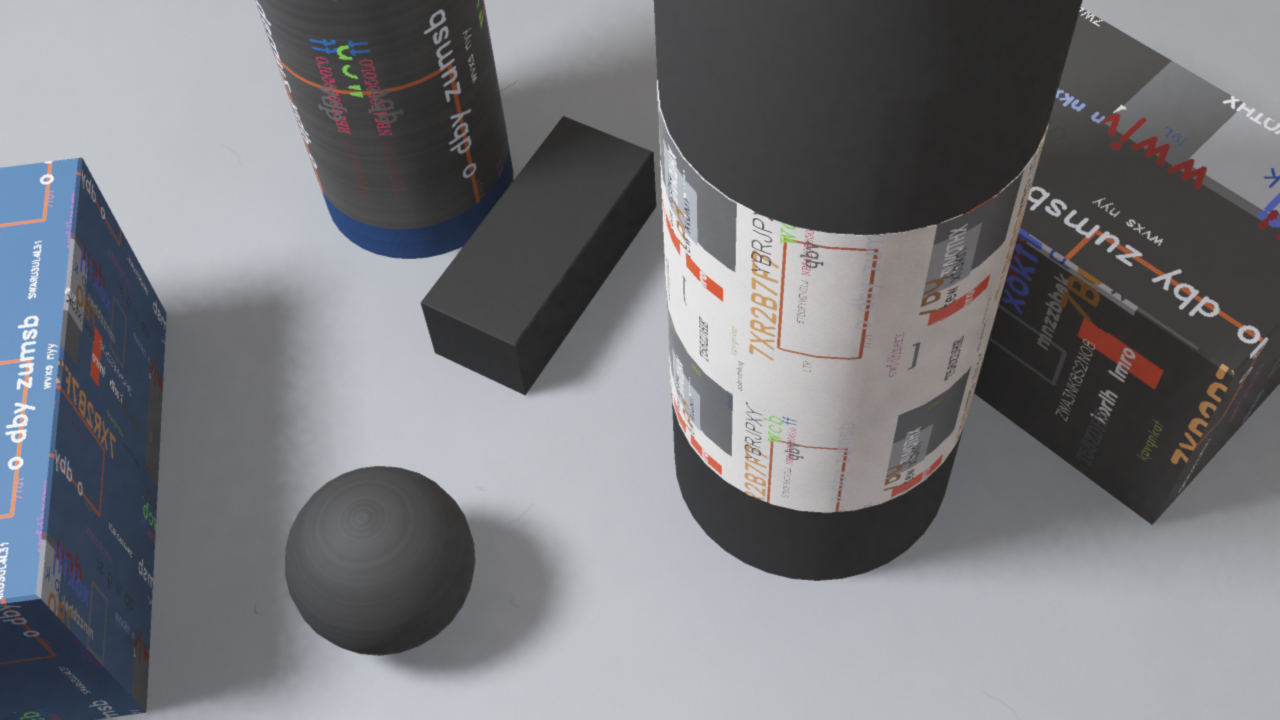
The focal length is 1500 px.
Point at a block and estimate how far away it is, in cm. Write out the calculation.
Position in the image: (541, 254)
Edge pixels: (461, 365), (618, 138)
Span in pixels = √((618 − 461)² + (365 − 138)²) = 276 px
Real span ≈ 8.2 cm
Depth = focal length × real span ÷ span in pixels = 1500 × 8.2 ÷ 276 = 44.6 cm
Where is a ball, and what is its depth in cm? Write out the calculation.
Position in the image: (379, 560)
Edge pixels: (312, 628), (447, 493)
Span in pixels = √((447 − 312)² + (628 − 493)²) = 191 px
Real span ≈ 4.6 cm
Depth = focal length × real span ÷ span in pixels = 1500 × 4.6 ÷ 191 = 36.1 cm
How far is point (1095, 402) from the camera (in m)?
0.384
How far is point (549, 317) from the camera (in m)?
0.424
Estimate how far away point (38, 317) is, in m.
0.364
